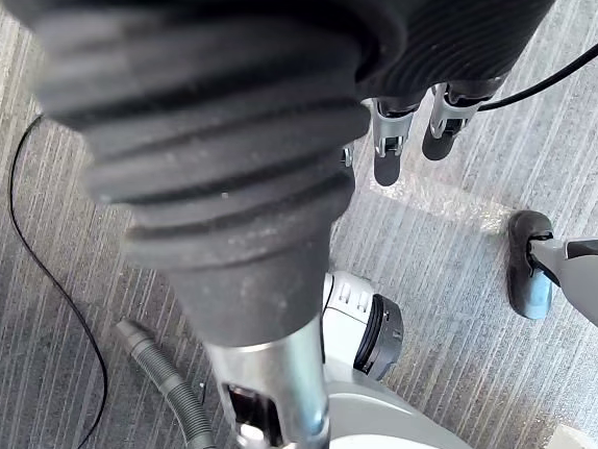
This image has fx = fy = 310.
Point <191, 409> sits 56.5cm from the camera.
Ranking point <205, 306> and point <480, 92> by depth, the farther comes out as point <480, 92>.
The 3D distance between point <205, 306> and point <554, 268> comes to 57.2cm.
Between point <523, 176> and point <230, 417>, the lens is nearest to point <230, 417>.
A straight line from point <480, 92> to point <15, 180> would be 80.1cm long.
The camera is separated from point <15, 180> by 62.1cm.
In camera coordinates, point <554, 268> has a depth of 46.3cm.
The real-world distance between point <230, 417> and point <191, 409> is approximately 60.3cm.
